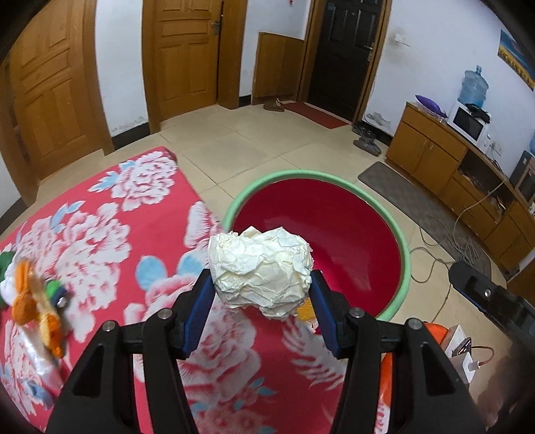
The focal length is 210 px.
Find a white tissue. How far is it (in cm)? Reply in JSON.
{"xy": [264, 270], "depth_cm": 9.8}
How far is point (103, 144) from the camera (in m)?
1.19
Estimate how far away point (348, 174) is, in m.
1.32
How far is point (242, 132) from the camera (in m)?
1.58
